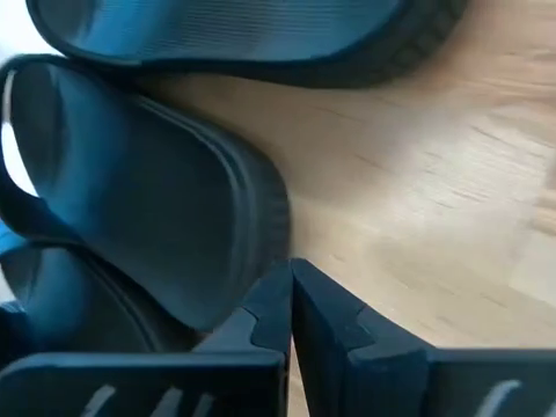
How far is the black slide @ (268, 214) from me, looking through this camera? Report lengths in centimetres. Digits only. 14.2
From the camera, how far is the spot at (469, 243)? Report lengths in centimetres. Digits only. 11.1
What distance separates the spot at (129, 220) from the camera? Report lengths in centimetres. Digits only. 18.4
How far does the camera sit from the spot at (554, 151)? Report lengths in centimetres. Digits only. 9.8
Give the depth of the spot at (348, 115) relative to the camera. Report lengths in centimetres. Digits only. 13.4
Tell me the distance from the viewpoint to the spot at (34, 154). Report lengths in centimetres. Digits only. 24.5
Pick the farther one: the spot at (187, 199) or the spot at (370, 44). spot at (187, 199)
